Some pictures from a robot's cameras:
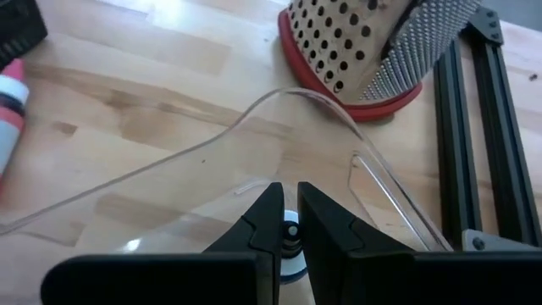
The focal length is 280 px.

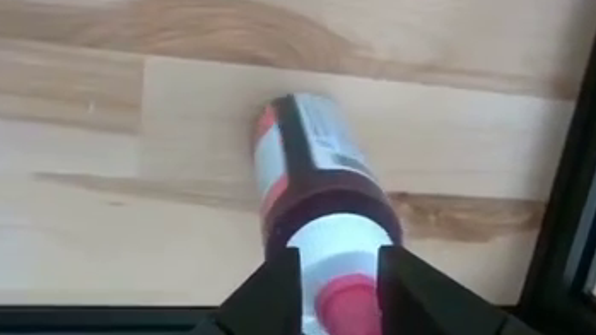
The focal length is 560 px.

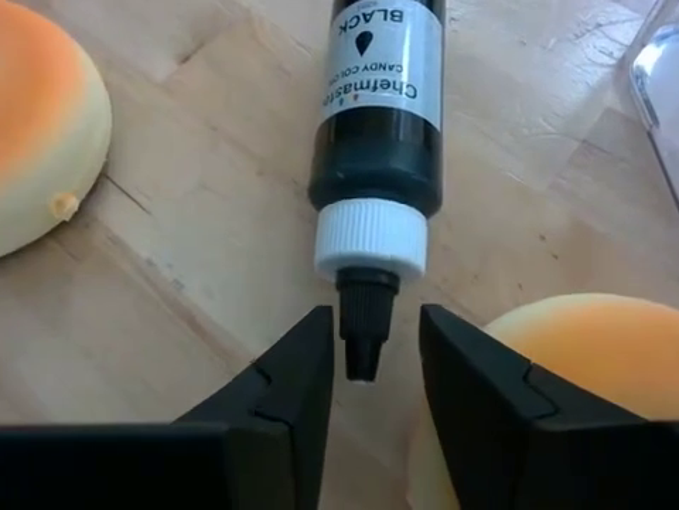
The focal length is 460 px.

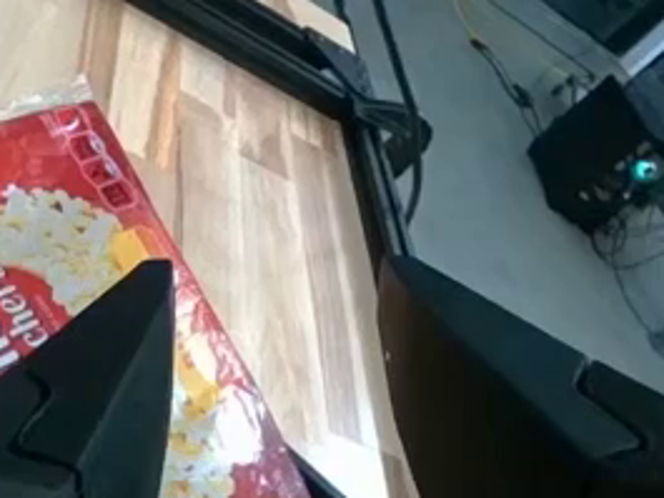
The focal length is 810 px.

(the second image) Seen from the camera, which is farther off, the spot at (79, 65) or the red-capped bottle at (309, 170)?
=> the spot at (79, 65)
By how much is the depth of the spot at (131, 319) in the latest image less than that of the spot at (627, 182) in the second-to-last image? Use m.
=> 0.060 m
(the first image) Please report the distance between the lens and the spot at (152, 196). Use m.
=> 0.219 m
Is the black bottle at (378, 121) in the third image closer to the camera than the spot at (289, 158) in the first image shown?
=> yep
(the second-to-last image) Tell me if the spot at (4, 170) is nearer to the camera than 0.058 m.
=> nope
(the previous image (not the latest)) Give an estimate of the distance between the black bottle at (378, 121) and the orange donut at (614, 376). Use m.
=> 0.078 m
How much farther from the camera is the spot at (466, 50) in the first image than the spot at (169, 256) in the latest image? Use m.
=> 0.071 m
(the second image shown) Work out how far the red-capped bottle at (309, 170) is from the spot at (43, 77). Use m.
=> 0.102 m
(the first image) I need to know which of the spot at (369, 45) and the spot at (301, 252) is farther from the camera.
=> the spot at (369, 45)
